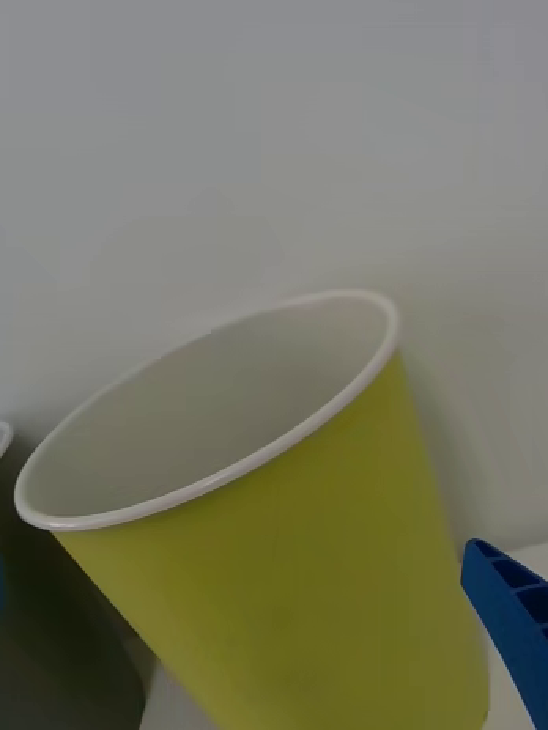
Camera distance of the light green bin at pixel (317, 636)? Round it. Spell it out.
ten inches
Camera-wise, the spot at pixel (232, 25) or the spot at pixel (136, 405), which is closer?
the spot at pixel (232, 25)
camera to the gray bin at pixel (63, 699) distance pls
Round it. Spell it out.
fourteen inches
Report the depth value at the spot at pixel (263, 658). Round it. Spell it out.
ten inches
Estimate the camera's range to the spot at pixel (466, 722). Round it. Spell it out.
thirteen inches
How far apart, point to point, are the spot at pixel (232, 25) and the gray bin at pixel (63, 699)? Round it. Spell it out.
sixteen inches
